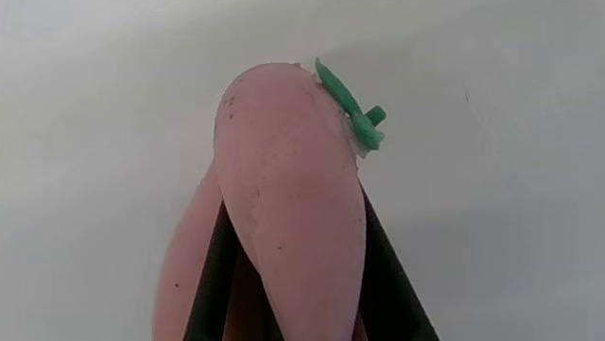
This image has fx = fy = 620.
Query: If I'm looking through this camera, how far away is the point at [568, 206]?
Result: about 196 mm
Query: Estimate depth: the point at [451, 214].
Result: about 193 mm
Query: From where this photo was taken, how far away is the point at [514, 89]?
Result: about 188 mm
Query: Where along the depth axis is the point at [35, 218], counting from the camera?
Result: about 184 mm
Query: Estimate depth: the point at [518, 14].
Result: about 184 mm
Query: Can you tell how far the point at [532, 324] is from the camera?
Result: about 202 mm
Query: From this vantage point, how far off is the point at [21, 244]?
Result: about 185 mm
